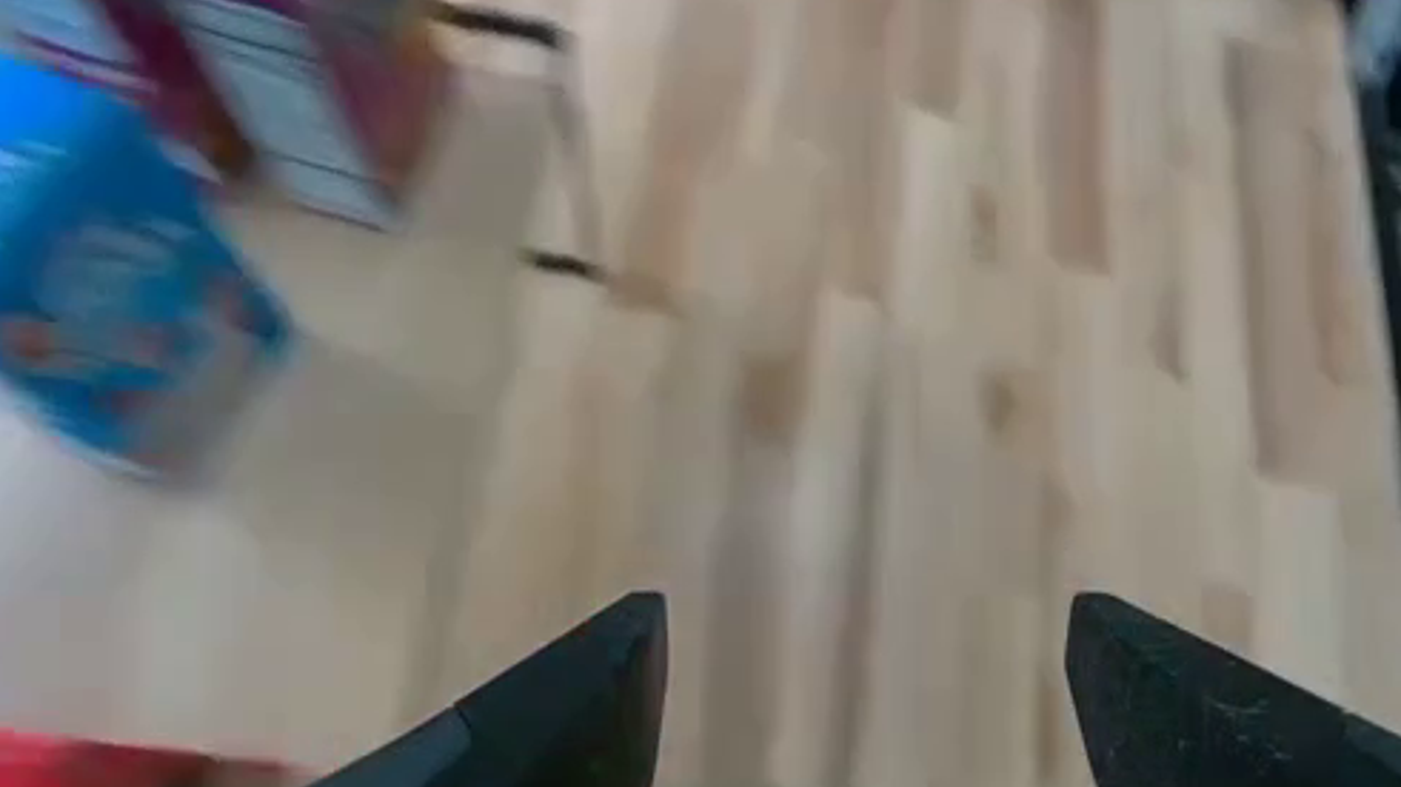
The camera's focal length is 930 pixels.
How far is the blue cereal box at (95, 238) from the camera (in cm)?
24.1
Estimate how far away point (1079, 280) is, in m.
0.574
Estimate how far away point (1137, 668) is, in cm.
8.9
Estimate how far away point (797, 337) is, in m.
0.537
